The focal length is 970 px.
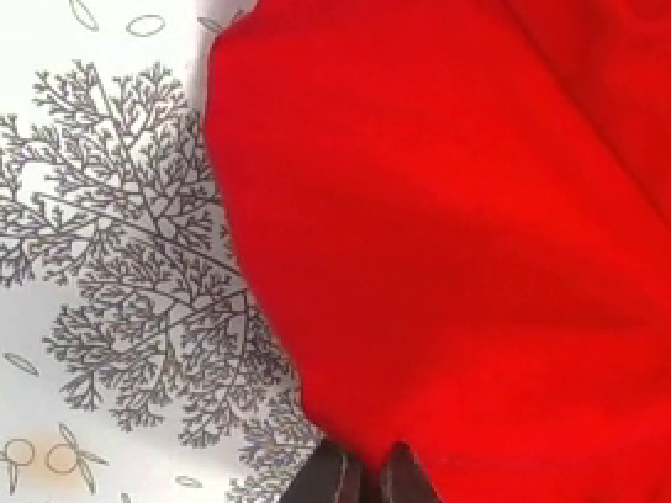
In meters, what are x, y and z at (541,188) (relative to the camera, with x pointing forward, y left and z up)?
(0.215, -0.046, 0.014)

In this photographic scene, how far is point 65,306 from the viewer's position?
0.674 ft

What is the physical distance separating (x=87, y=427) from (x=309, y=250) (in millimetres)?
63

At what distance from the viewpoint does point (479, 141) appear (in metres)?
0.208

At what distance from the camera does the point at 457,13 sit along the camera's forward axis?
0.204m

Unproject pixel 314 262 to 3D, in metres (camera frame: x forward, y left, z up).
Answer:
(0.200, 0.004, -0.003)

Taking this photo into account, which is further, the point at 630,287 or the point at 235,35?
the point at 630,287

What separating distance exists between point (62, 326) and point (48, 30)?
6.0 cm

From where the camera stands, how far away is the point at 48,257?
0.667ft

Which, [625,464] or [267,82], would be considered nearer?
[267,82]

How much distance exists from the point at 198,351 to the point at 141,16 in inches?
2.80

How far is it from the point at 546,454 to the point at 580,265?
0.044m

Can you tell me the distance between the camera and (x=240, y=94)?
19.7 centimetres

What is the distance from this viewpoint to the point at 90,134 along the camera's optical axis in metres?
0.202

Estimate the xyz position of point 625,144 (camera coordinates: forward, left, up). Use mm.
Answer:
(226, -68, 25)

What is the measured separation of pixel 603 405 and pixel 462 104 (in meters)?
0.078

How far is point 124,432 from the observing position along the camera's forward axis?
21.3 cm

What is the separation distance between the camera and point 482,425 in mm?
207

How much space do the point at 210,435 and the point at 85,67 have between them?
3.28 inches

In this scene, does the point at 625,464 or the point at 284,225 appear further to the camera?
the point at 625,464

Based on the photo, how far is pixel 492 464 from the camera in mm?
209
